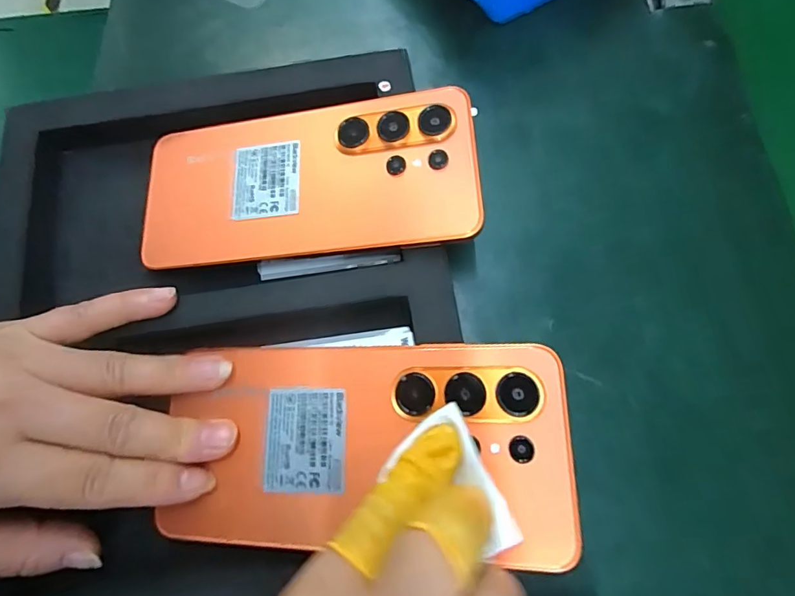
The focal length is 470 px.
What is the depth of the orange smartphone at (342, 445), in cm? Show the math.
Opposite edges: (155, 513), (579, 510)
Real size across the view ≈ 17.1 cm
Size in the image = √((579 - 155)² + (513 - 510)²) = 424 px
Depth = focal length · real size / size in the image = 470 · 17.1 / 424 = 19.0 cm
